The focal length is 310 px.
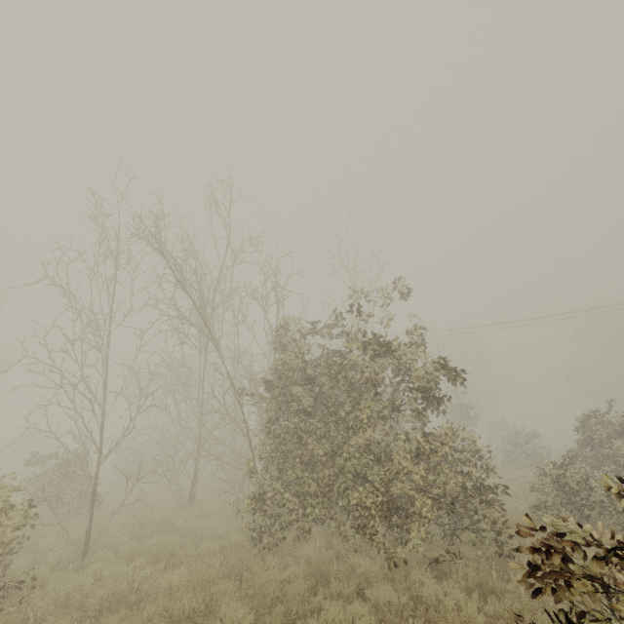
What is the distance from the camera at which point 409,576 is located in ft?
19.9

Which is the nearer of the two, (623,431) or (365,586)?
(365,586)

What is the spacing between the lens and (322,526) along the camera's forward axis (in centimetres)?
959

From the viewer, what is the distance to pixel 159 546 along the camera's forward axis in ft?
26.1

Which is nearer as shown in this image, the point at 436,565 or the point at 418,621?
the point at 418,621

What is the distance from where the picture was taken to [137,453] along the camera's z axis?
64.5ft

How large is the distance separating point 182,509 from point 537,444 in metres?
20.8

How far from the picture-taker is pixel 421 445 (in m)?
6.98

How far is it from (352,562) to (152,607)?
3.83 metres

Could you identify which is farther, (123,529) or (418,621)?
(123,529)

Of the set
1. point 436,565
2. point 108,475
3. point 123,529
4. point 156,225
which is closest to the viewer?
point 436,565

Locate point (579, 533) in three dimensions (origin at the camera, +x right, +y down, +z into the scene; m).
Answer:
(2.31, 1.91, 2.69)

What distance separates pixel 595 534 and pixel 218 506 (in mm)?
12423

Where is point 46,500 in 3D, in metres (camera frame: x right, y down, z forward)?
(-6.38, 4.53, 7.50)

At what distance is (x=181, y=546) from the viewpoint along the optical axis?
8.75 metres

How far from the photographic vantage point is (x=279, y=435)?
27.7 ft

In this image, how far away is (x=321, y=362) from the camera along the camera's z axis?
870 centimetres

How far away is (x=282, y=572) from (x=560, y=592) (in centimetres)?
619

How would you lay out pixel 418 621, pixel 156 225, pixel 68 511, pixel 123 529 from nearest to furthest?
pixel 418 621 < pixel 156 225 < pixel 123 529 < pixel 68 511

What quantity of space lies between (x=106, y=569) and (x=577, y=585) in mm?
8862

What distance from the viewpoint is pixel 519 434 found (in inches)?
808

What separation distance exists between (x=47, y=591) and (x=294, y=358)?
6.82m

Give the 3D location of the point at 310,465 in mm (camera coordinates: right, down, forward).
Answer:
(-37, 3899, 7922)
